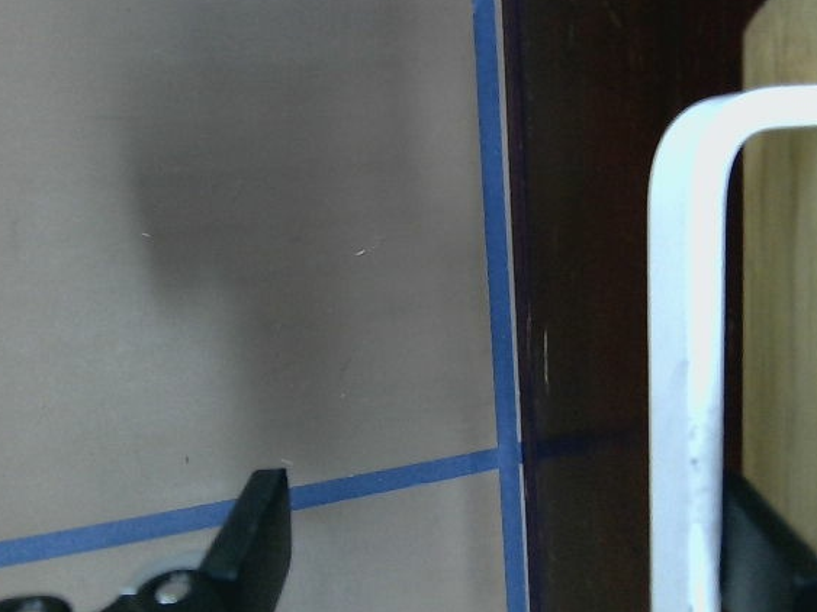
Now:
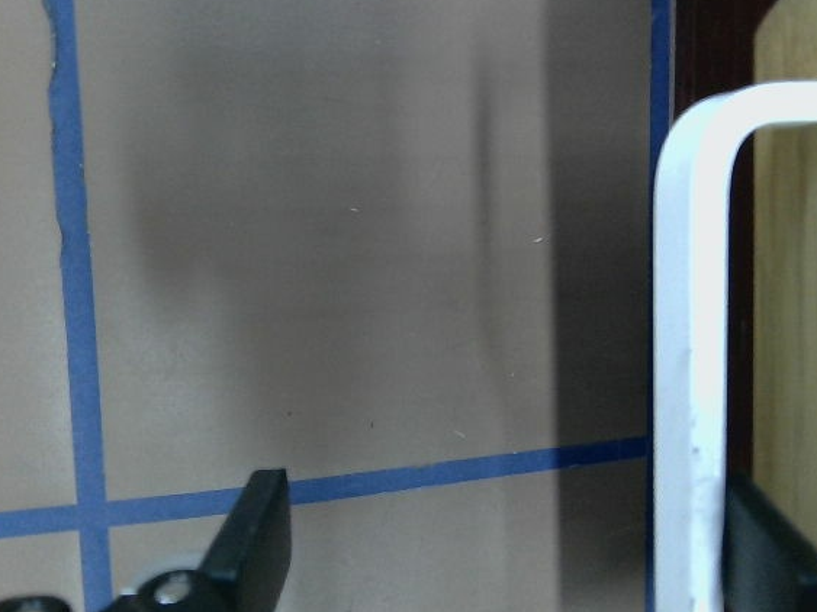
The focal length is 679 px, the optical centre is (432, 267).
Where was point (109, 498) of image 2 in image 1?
out of view
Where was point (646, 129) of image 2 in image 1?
[476, 129]
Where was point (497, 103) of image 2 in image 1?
[302, 109]
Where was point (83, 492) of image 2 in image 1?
out of view
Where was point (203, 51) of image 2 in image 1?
out of view
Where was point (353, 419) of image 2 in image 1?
[168, 453]
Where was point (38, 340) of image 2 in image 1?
out of view
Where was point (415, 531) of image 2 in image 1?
hidden
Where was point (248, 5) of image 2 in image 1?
[3, 18]
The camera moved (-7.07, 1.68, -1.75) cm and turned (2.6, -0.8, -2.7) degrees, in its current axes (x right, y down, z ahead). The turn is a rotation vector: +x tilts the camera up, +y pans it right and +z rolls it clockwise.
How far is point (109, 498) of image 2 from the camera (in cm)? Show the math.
In image 1: out of view, so can't triangulate
Depth by eye ≈ 25.8 cm
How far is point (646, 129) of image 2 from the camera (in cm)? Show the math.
In image 1: (476, 129)
Lens distortion: small
Corrected for the turn = (476, 129) rotated by (-2.6, 0.8, 2.7) degrees = (491, 163)
Parallax in x = 491 - 646 = -155 px
Pixels from centre = 491 - 432 = 59 px
Depth = (focal length · move right - pixels from centre · move ahead) / parallax = (679 · (-7.07) - 59 · (-1.75)) / (-155) = (-4800.53 - (-103.25)) / (-155) = -4697.28 / (-155) = 30.3 cm
